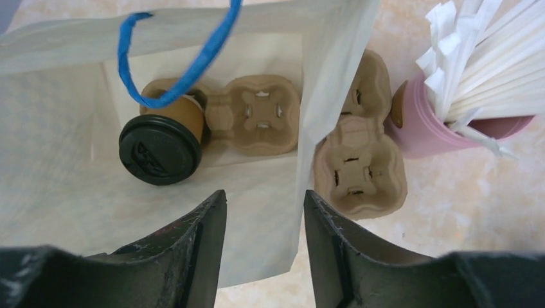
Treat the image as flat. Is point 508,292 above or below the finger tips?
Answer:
Below
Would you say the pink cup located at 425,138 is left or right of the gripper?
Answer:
Right
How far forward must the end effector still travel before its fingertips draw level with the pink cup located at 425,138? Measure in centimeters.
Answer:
About 12.7 cm
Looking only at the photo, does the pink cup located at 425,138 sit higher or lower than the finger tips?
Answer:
Higher
